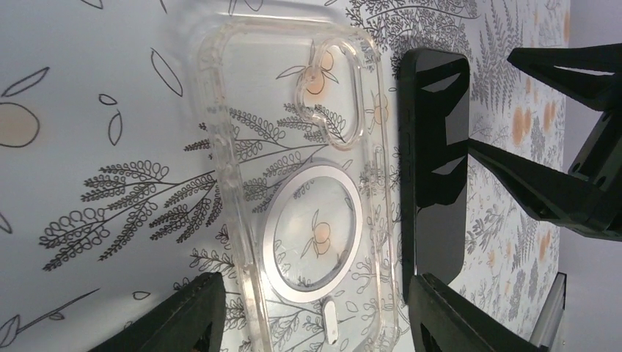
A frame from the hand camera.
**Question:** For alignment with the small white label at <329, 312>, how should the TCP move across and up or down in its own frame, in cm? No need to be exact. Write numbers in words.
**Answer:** right by one centimetre, then down by four centimetres

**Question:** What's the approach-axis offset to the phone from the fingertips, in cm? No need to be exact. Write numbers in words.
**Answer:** eleven centimetres

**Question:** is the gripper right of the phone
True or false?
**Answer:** false

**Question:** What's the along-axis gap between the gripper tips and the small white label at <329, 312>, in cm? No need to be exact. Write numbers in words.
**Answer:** three centimetres

